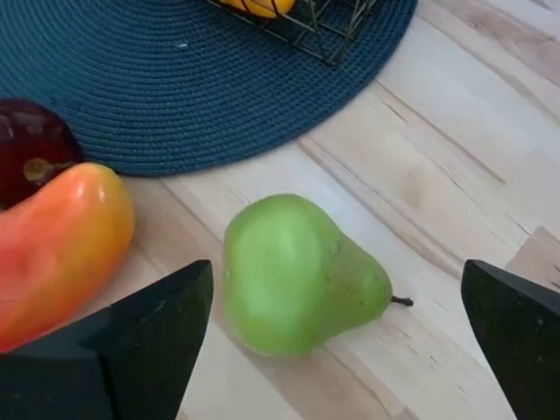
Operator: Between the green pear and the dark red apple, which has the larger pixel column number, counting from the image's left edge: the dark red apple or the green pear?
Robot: The green pear
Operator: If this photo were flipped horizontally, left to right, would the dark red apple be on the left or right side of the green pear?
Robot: Right
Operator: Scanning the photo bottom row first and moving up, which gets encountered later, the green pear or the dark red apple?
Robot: The dark red apple
